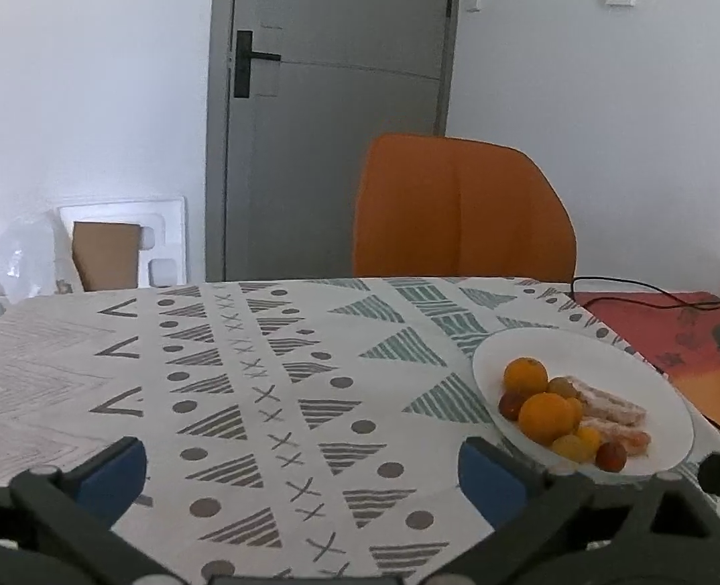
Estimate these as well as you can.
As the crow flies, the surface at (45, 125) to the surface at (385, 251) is 133 centimeters.
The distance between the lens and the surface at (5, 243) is 134 centimeters.
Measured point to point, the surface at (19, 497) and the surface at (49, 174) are 175 centimeters apart.
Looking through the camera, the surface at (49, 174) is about 144 centimeters away.
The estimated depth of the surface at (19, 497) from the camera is 7 centimeters.
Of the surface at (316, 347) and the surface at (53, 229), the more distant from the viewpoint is the surface at (53, 229).
